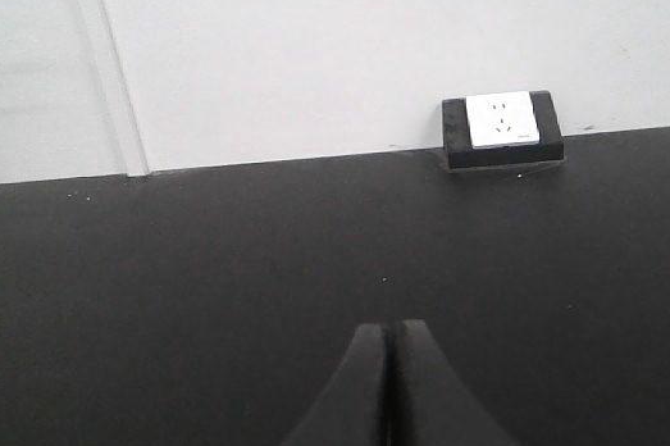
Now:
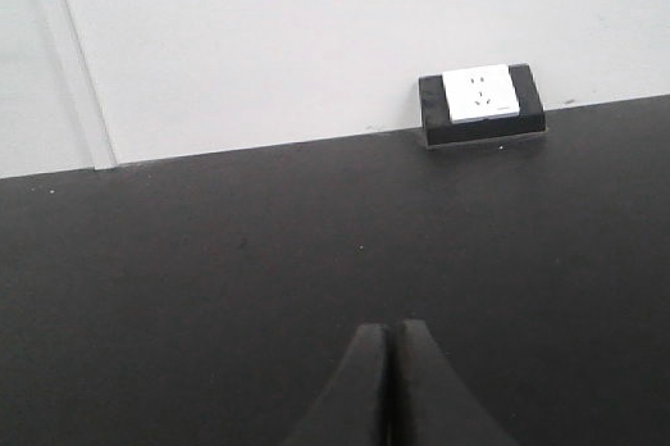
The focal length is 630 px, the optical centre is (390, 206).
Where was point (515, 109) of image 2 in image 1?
[535, 138]
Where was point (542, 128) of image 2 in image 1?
[560, 157]
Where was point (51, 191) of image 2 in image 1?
[87, 198]
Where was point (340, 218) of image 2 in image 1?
[363, 244]
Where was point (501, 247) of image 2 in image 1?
[516, 287]
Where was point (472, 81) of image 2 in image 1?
[493, 107]
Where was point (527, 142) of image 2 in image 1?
[545, 171]
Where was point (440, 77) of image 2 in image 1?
[462, 101]
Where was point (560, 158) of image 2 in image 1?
[576, 191]
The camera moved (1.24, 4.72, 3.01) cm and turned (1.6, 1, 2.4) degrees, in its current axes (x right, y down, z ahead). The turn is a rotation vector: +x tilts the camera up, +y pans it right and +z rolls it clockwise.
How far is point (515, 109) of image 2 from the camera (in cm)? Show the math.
Same point in image 1: (535, 138)
Lens distortion: small
With the camera's turn undone = (535, 138) rotated by (-1.6, -1, -2.4) degrees = (521, 150)
Disparity in y = 150 - 109 = 41 px
Pixels from centre = 150 - 206 = -56 px
Depth = (focal length · move down - pixels from centre · move ahead) / disparity = (630 · 4.72 - (-56) · 3.01) / 41 = (2973.6 - (-168.56)) / 41 = 3142.16 / 41 = 76.6 cm
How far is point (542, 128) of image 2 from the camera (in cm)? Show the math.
Same point in image 1: (560, 157)
Lens distortion: small
With the camera's turn undone = (560, 157) rotated by (-1.6, -1, -2.4) degrees = (546, 168)
Disparity in y = 168 - 128 = 40 px
Pixels from centre = 168 - 206 = -38 px
Depth = (focal length · move down - pixels from centre · move ahead) / disparity = (630 · 4.72 - (-38) · 3.01) / 40 = (2973.6 - (-114.38)) / 40 = 3087.98 / 40 = 77.2 cm
